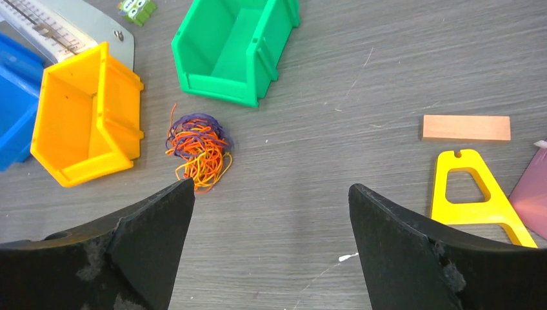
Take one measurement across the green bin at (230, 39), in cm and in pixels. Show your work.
Actual size ≈ 13.9 cm
Edge pixels: (173, 53), (281, 53)
Size in pixels = 281 − 173 = 108 px
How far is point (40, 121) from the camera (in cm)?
38.6
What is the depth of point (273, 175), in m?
0.338
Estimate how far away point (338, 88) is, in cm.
34.8
